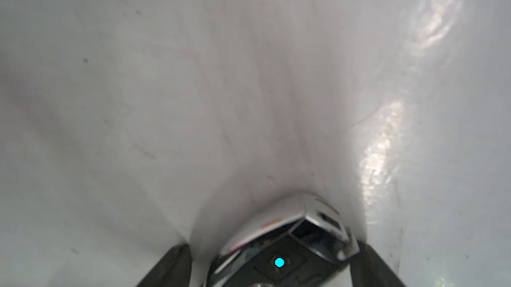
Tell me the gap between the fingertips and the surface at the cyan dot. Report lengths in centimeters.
~2.4 cm

